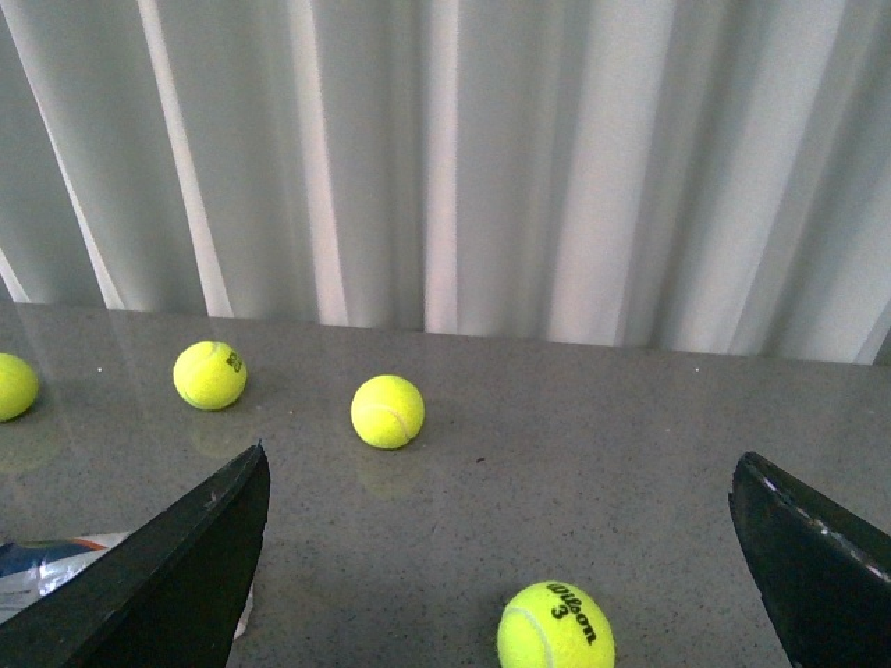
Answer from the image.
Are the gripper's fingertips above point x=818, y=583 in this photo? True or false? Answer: True.
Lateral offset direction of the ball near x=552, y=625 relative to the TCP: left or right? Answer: Right.
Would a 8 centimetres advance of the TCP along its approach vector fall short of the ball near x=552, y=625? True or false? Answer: True.
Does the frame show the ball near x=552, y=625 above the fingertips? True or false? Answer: False.
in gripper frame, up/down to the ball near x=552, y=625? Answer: 21.6 centimetres down.
